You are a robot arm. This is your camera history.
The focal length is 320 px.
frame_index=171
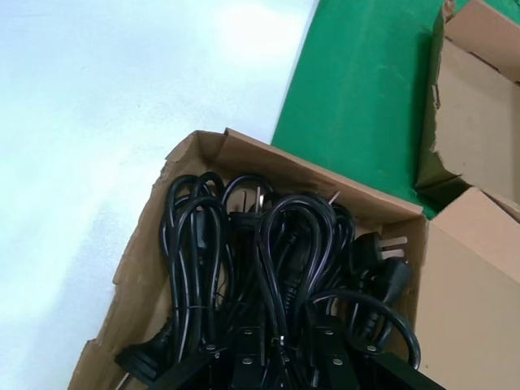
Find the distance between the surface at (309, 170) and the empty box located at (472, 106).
Roughly 305 millimeters.
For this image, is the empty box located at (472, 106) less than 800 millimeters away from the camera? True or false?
true
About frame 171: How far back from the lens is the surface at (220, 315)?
It's roughly 229 millimeters from the lens.
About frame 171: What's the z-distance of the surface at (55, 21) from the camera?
I'd estimate 269 millimeters.
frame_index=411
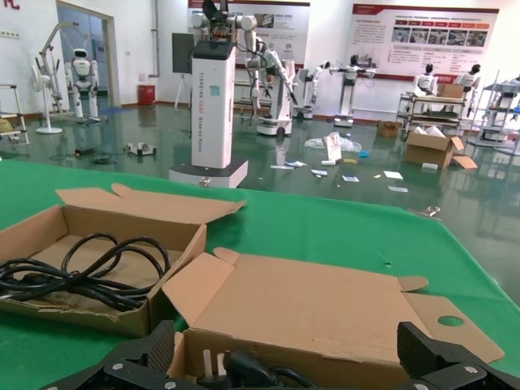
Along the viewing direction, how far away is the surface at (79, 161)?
Approximately 3623 millimeters.
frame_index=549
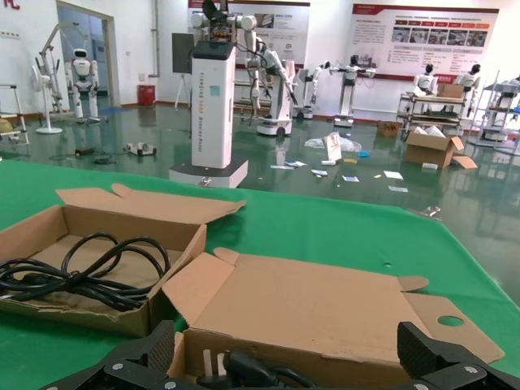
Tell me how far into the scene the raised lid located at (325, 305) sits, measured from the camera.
366 millimeters, roughly.
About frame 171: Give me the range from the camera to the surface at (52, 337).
Somewhere near 213 millimeters.
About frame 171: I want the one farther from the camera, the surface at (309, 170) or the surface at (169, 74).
The farther one is the surface at (169, 74).
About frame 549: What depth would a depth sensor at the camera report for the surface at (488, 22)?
5918 millimeters, roughly.
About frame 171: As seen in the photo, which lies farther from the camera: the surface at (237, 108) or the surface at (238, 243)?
The more distant is the surface at (237, 108).
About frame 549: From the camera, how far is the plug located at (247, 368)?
The camera is 254 millimeters from the plug located at (247, 368).
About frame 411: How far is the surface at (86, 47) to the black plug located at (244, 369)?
That's roughly 7124 millimeters.
